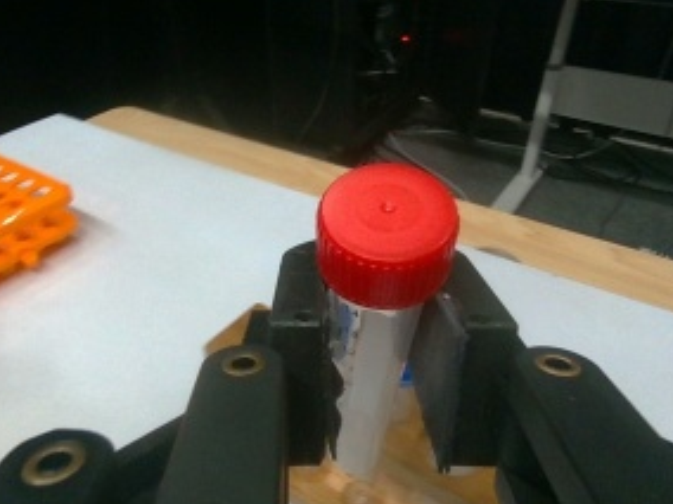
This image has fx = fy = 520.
Operator: In this picture, how far from the camera is the red-capped tube near (385, 294) (inches)? Format: JSON
Robot: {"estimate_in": 3.1}
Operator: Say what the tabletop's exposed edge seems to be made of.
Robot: Light-coloured wood
Operator: Between pixel (600, 500) and pixel (638, 396), what's the distance (inches)? Format: JSON
Robot: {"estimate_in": 11.8}
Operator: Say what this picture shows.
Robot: A black gripper is holding a tube with a red screw cap above a table partly covered by a white sheet.
Operator: Distance of pixel (81, 315) from camera < 30 inches? Format: JSON
Robot: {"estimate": true}
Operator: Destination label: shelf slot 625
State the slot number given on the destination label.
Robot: Slot 625
Operator: What distance separates pixel (363, 1) from the red-capped tube near (385, 294) (inches)? Format: JSON
Robot: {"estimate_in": 75.3}
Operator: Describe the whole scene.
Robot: In the foreground, black gripper jaws hold an upright tube with a ribbed red cap. Behind it is a light wooden table with a white covering, and part of an orange rack-like object with holes sits at the left edge. The background is dark, with a small red light and a pale metal stand on the right.
